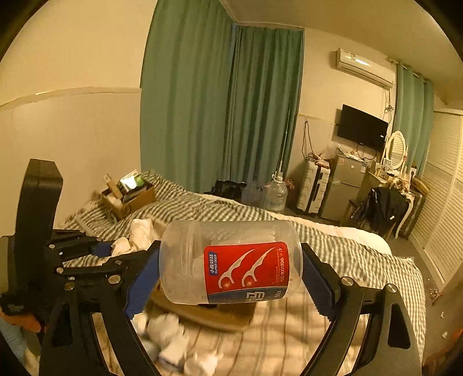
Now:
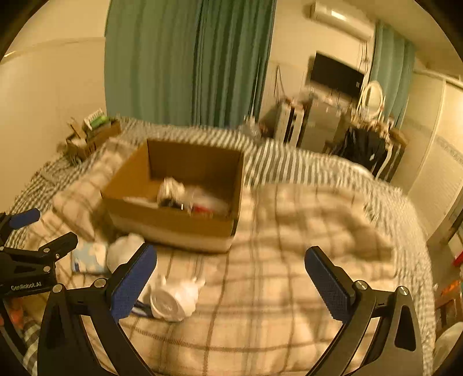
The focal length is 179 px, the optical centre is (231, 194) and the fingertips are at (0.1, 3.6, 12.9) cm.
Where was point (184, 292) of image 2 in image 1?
[209, 363]
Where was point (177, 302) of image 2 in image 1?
[204, 370]
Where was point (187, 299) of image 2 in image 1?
[211, 368]
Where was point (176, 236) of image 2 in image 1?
[204, 314]
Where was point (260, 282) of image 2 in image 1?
[262, 359]
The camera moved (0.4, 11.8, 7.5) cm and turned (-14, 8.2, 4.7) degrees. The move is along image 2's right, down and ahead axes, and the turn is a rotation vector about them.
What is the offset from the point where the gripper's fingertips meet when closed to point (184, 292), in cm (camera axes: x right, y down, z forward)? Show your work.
Match in image 1: (209, 363)
Lens distortion: too large to triangulate
Depth ≈ 16.5 cm
Right of the camera ≈ -4.9 cm
Down from the camera ≈ 10.5 cm
Offset = (right, down, depth) - fingertips = (-4.9, 10.5, 16.5) - (0.1, 3.6, 12.9) = (-5.0, 6.9, 3.6) cm
Between the fingers? no
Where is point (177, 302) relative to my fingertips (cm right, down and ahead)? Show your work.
Match in image 1: (204, 370)
Lens distortion: too large to triangulate
Depth ≈ 15.1 cm
Right of the camera ≈ -5.4 cm
Down from the camera ≈ 10.9 cm
Offset = (right, down, depth) - fingertips = (-5.4, 10.9, 15.1) - (0.1, 3.6, 12.9) = (-5.5, 7.3, 2.2) cm
Between the fingers? no
